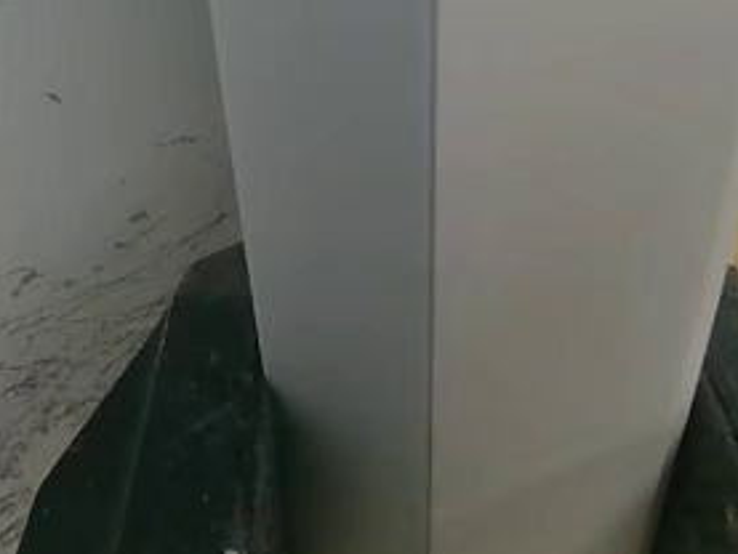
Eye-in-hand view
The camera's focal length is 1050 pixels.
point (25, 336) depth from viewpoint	9.5 cm.
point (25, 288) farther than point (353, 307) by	2.9 cm.
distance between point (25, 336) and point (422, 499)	4.4 cm.
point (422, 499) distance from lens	7.0 cm.
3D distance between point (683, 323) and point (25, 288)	5.6 cm.
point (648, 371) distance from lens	6.5 cm.
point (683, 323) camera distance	6.3 cm.
